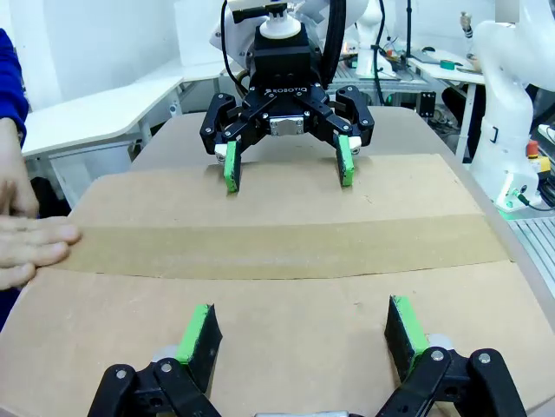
Depth of the surface at (359,119) from the viewer in millimeters? A rough figure will do.
roughly 259 millimetres
Depth to the surface at (139,106), please. Report lengths in millimeters. A rough figure will do.
roughly 853 millimetres
Figure out the depth difference between the surface at (272,384) and the closer surface at (428,402)
Report lengths in millimeters. A rough figure will do.
roughly 52 millimetres
Say the depth of the surface at (404,324). Report lengths in millimeters. A rough figure will do.
roughly 110 millimetres
please estimate depth for the surface at (499,49)
Report lengths in millimeters. A rough figure will do.
roughly 434 millimetres
